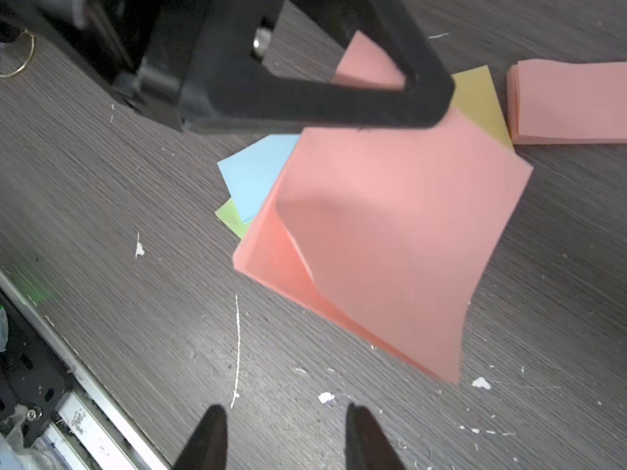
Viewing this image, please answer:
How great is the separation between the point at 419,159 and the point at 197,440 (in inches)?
3.72

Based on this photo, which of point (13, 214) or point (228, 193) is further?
point (13, 214)

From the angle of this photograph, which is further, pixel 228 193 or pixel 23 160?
pixel 23 160

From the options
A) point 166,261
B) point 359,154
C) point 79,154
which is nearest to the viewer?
point 359,154

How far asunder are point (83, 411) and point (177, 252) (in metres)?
0.144

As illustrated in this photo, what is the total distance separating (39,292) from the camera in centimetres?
32.2

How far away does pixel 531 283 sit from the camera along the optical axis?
10.19 inches

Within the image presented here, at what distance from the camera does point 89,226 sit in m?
0.321

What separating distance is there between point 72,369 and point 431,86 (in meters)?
0.343

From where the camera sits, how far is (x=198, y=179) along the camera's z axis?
30.8 cm

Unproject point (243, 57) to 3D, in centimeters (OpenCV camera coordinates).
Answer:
(-1.6, -3.7, 8.0)

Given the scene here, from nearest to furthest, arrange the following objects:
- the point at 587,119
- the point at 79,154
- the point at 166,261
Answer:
the point at 587,119, the point at 166,261, the point at 79,154

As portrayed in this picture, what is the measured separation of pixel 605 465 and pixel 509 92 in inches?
9.03

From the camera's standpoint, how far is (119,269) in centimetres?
31.1

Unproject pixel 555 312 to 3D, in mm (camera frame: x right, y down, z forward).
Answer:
(158, 46, 255)

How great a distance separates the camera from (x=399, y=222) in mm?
116

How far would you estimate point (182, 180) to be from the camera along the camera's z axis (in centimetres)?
31.0

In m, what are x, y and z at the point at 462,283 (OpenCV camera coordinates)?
(0.048, 0.014, 0.124)

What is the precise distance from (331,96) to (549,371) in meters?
0.244

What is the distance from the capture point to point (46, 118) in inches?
13.47

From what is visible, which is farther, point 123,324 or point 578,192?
point 123,324

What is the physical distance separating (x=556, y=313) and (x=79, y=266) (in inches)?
14.71

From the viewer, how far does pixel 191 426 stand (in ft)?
0.943
